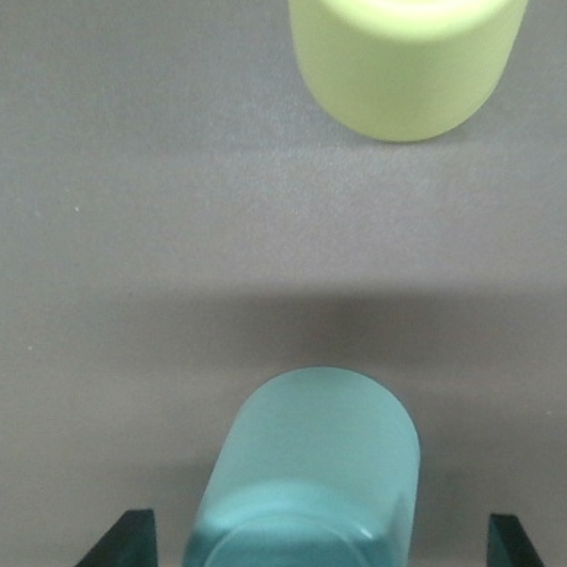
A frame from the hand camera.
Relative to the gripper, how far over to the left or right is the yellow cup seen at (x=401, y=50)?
right by 0.019m
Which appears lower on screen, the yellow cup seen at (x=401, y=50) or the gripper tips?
the gripper tips
